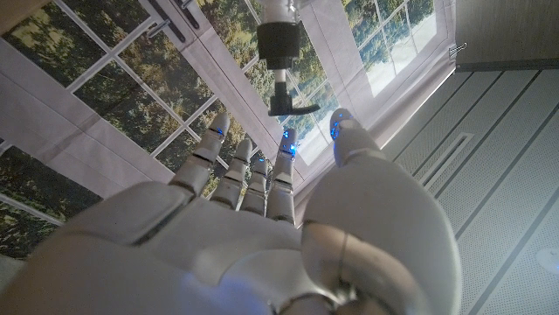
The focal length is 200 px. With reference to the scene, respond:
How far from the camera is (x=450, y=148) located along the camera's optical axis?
1401 mm

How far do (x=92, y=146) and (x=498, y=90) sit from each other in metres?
2.395

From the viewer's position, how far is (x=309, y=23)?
1.950 feet

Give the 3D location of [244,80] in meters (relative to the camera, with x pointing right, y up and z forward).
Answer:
(-0.113, 0.224, 0.569)

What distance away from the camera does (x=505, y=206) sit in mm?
1034

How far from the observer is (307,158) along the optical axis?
29.69 inches

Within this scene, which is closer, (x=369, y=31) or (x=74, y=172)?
(x=74, y=172)

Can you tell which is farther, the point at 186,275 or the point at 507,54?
the point at 507,54

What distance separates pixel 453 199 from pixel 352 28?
3.745 feet

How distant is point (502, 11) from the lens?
56.08 inches

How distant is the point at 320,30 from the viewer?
24.28 inches

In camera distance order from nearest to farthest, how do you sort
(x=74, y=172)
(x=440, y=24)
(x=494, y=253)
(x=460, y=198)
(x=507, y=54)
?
1. (x=74, y=172)
2. (x=440, y=24)
3. (x=494, y=253)
4. (x=460, y=198)
5. (x=507, y=54)

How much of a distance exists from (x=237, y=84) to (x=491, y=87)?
81.53 inches

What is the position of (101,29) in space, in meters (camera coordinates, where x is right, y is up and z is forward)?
(-0.382, 0.263, 0.412)

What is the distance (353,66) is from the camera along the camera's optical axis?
70.9cm

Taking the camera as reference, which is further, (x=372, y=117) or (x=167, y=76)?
(x=372, y=117)

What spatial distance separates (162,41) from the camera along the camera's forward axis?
0.461 metres

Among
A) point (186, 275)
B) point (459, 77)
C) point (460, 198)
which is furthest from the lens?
point (459, 77)

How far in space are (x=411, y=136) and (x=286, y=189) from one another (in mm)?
1877

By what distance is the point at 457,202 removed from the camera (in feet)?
3.826

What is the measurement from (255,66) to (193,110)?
212 mm

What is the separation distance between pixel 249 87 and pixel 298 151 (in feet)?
0.899

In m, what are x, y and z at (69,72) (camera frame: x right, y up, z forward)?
(-0.449, 0.179, 0.411)
